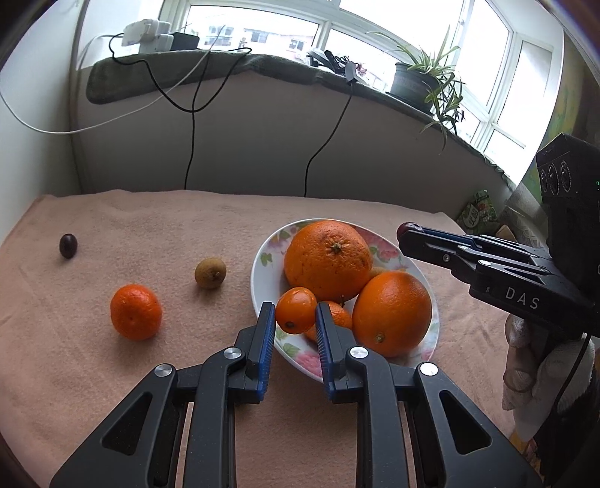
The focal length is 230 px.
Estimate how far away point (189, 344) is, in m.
0.15
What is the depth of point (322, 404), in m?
0.14
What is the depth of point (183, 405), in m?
0.06
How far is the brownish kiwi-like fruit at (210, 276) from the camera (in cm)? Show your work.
Real size ≈ 2.6 cm
Opposite edges: (209, 257), (211, 289)
Size in pixels = √((211 - 209)² + (289 - 257)²) = 32 px
Distance = focal length · real size / size in pixels = 230 · 2.6 / 32 = 18.7 cm
